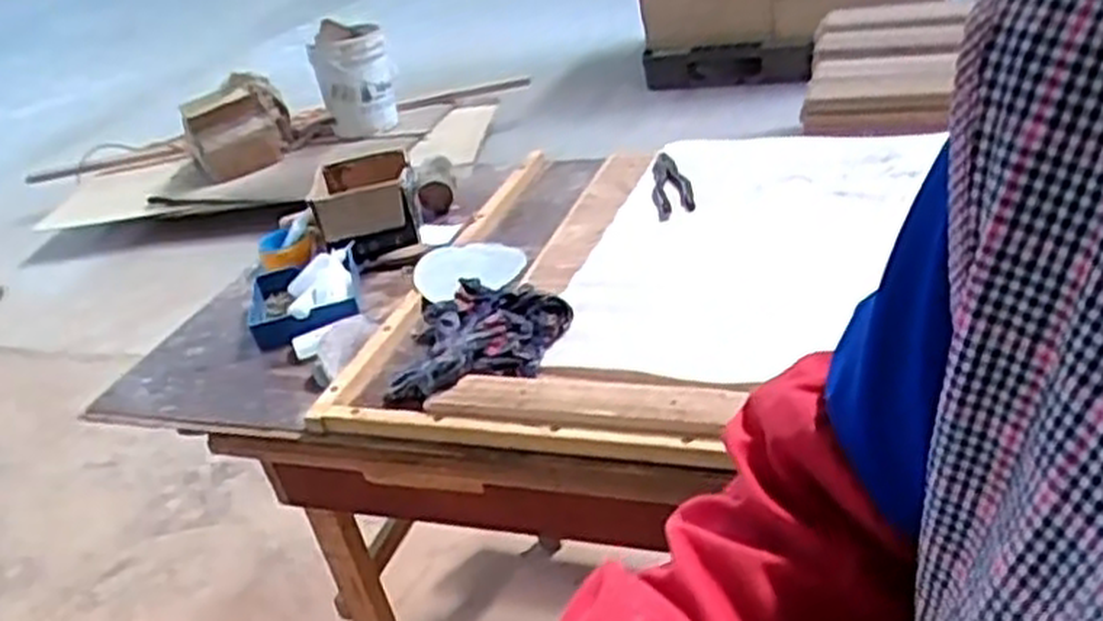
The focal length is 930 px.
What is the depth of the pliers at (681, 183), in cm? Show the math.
Edges: (666, 153), (686, 211)
Physical size across the view ≈ 8.5 cm
Size in the image = √((686 - 666)² + (211 - 153)²) = 61 px
Depth = focal length × physical size / size in the image = 930 × 8.5 / 61 = 129.6 cm
